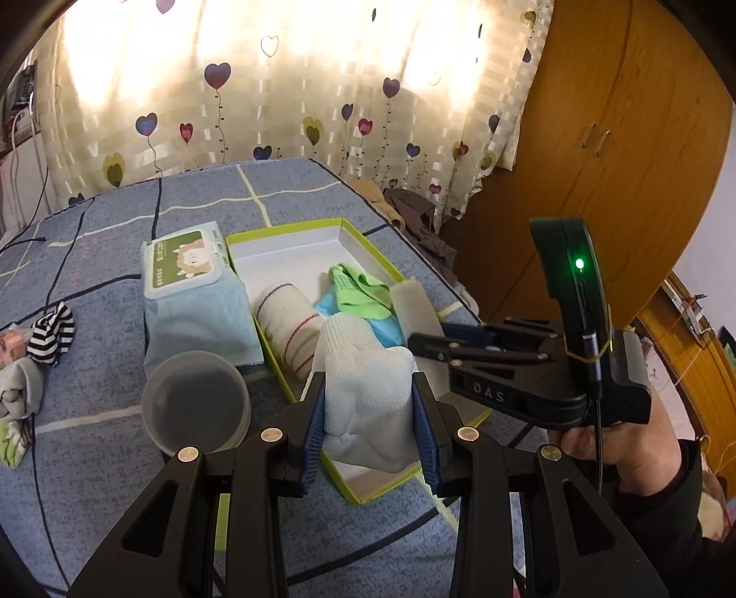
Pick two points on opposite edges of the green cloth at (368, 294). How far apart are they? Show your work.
True span ≈ 5.5 cm
Endpoints: (334, 284), (391, 302)
Span in the image = √((391 − 334)² + (302 − 284)²) = 60 px
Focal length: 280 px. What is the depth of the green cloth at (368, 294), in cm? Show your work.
Distance from the camera = focal length × true span / span in the image = 280 × 5.5 / 60 = 25.7 cm
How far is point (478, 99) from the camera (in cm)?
64.4
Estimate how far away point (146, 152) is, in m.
0.364
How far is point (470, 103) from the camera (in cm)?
65.8
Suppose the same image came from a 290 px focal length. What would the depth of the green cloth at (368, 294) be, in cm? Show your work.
Distance from the camera = focal length × true span / span in the image = 290 × 5.5 / 60 = 26.6 cm
